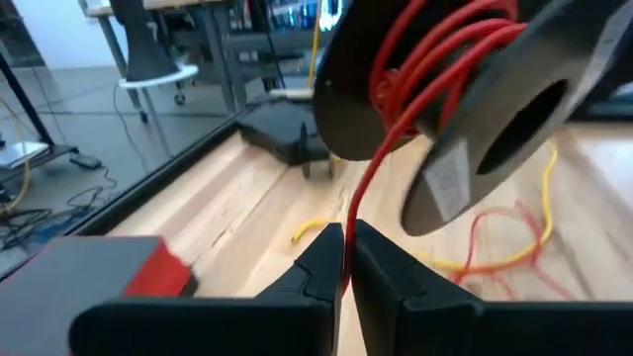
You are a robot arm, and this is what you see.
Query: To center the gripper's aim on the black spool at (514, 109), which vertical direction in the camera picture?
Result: up
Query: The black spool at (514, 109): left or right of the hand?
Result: right
